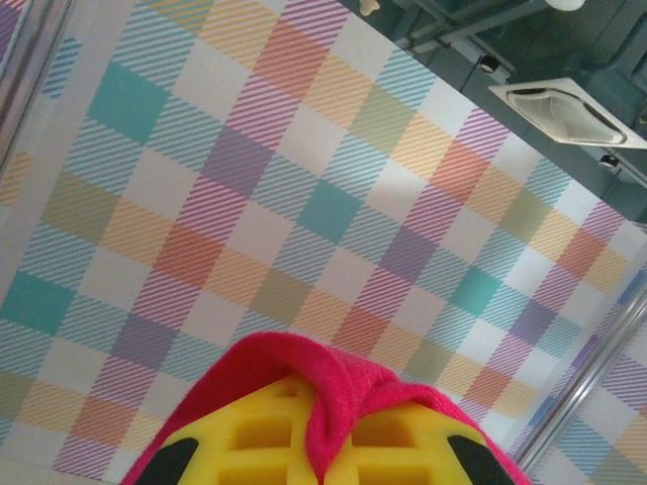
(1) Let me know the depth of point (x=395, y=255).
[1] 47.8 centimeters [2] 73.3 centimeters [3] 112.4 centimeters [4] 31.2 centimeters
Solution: 2
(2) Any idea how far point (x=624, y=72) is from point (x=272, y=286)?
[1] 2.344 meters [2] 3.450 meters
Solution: 2
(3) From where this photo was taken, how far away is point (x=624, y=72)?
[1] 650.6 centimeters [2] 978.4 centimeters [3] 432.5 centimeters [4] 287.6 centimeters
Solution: 4
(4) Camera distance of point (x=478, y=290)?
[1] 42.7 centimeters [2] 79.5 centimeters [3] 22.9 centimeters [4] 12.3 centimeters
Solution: 2
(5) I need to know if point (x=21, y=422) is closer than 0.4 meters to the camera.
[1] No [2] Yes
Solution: 1
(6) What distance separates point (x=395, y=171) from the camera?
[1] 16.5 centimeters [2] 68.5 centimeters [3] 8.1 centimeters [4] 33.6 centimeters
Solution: 2
